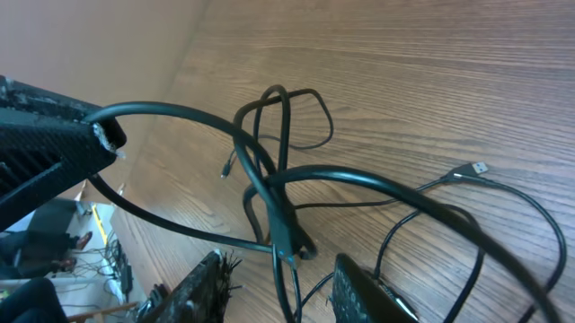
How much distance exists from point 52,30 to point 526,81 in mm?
928

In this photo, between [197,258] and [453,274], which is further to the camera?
[197,258]

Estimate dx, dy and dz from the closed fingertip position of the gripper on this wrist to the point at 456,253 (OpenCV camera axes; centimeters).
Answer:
(18.6, 6.6, 21.8)

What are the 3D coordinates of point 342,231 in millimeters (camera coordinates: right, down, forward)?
(80, 100, 405)

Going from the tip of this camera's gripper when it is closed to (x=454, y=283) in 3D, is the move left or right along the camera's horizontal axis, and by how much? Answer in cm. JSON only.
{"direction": "right", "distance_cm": 18.0}

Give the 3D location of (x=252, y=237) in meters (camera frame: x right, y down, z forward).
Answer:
(-0.056, 0.135, 0.508)

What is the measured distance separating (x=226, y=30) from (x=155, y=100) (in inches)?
12.58

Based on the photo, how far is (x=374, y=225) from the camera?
14.95 inches

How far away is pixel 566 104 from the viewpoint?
290mm

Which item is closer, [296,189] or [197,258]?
[296,189]

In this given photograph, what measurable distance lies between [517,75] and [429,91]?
3.63 inches

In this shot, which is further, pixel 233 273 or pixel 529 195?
pixel 233 273

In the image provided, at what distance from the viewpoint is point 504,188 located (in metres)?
0.302

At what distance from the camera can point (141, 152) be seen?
0.910 meters

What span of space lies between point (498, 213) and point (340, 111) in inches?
9.92

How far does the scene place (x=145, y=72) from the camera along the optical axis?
861mm

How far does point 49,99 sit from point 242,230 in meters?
0.459

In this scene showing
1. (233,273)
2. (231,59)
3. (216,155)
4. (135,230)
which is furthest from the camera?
(135,230)

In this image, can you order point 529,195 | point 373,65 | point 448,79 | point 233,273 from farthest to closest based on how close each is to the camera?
1. point 233,273
2. point 373,65
3. point 448,79
4. point 529,195

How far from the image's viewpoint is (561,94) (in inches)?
11.62

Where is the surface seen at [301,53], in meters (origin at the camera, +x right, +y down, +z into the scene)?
(0.032, -0.208, 0.565)

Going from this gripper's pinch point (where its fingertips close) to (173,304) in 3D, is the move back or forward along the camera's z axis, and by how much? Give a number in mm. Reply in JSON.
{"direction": "back", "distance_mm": 34}

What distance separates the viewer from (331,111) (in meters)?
0.477

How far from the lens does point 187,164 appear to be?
28.06 inches

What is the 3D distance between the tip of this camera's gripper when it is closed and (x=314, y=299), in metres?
0.349

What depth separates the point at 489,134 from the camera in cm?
32.6

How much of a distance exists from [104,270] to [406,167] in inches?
109.36
